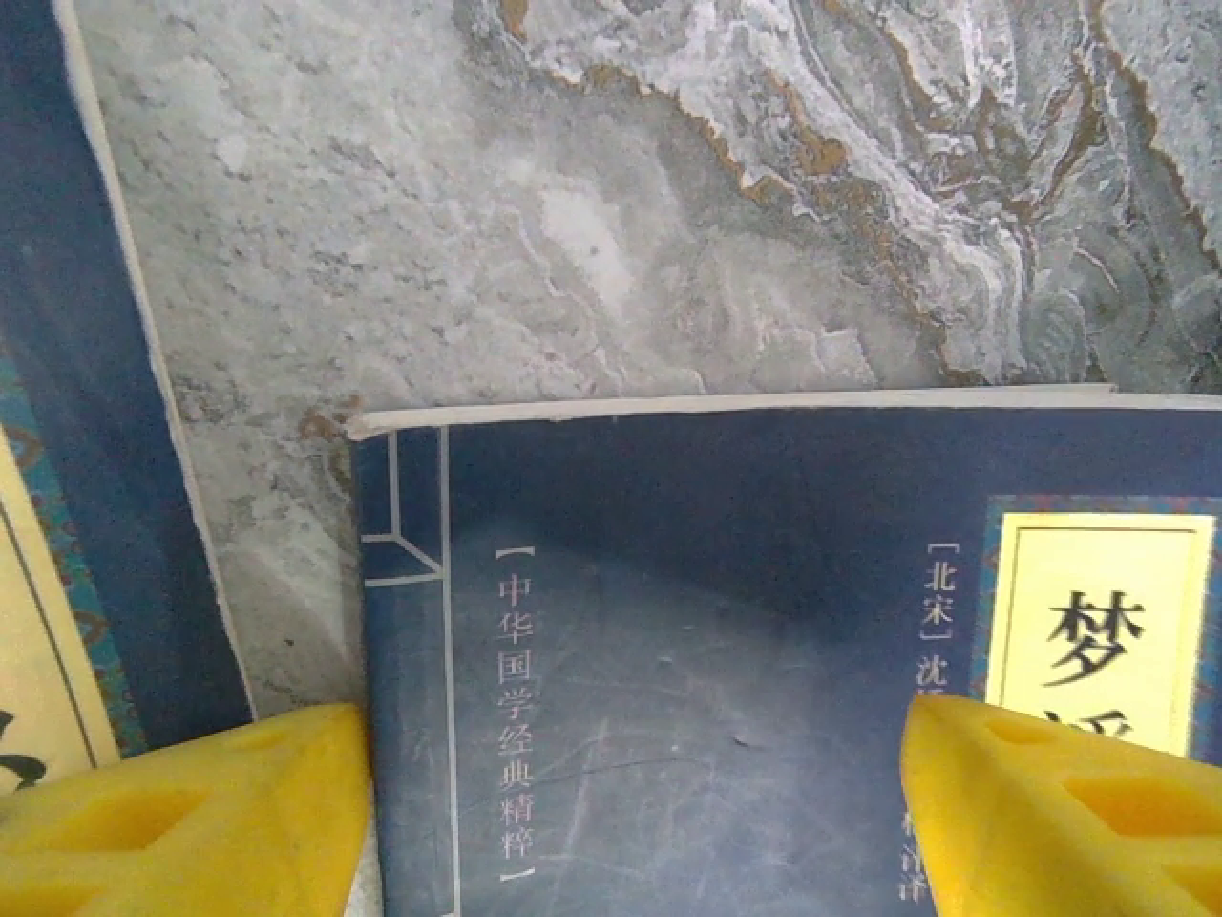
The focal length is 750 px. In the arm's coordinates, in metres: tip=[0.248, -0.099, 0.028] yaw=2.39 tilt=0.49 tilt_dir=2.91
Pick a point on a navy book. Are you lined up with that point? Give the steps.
Navy book: at (726, 631)
Going straight down, the gripper lands at: (621, 735)
Offset right in the image ~ 0.014 m
Offset up in the image ~ 0.013 m
Image right, in the arm's axes = (cos(yaw), sin(yaw)) = (cos(2.39), sin(2.39)) = (-0.731, 0.683)
Image up, in the arm's axes = (-sin(yaw), cos(yaw)) = (-0.683, -0.731)
Move = offset right * image right + offset up * image up = 0.014 * (-0.731, 0.683) + 0.013 * (-0.683, -0.731) = (-0.019, 0.000) m
Target = tip + move = (0.248, -0.099) + (-0.019, 0.000) = (0.229, -0.099) m
Distance to move = sqrt((-0.019)**2 + 0.000**2) = 0.019 m
Lined up (within 0.02 m)? 0.019 < 0.02, so yes
